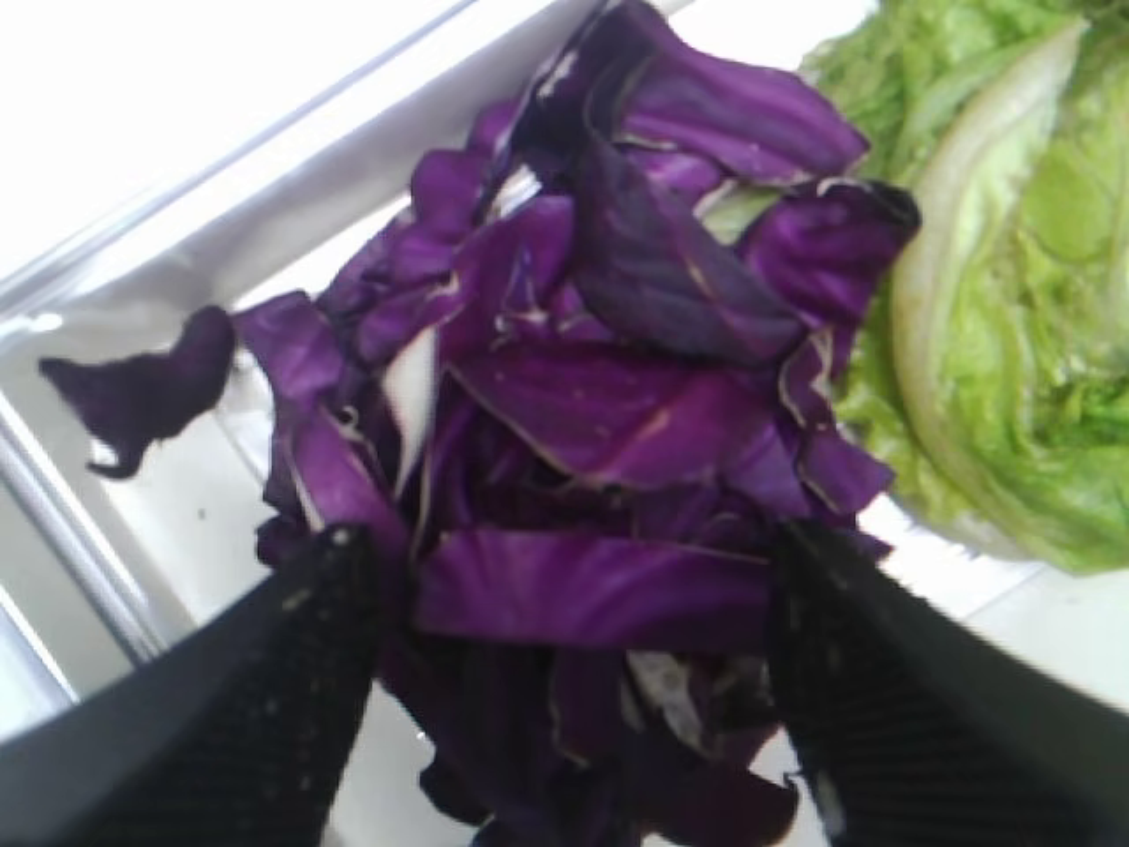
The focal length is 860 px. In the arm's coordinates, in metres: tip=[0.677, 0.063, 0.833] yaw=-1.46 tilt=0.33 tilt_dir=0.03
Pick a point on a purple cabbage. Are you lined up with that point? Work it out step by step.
Purple cabbage: at (600, 443)
Where the gripper would land: (572, 574)
Offset right in the picture: about 0.004 m
Offset up in the picture: about 0.020 m
Picture right, in the arm's axes = (cos(yaw), sin(yaw)) = (cos(-1.46), sin(-1.46)) = (0.111, -0.994)
Picture up, in the arm's axes = (-sin(yaw), cos(yaw)) = (0.994, 0.111)
Move = offset right * picture right + offset up * picture up = 0.004 * (0.111, -0.994) + 0.020 * (0.994, 0.111) = (0.020, -0.002) m
New position = tip + move = (0.677, 0.063) + (0.020, -0.002) = (0.697, 0.061) m
Distance to move = sqrt(0.020^2 + (-0.002)^2) = 0.02010 m
Lined up (within 0.02 m)? 0.02010 >= 0.02, so no
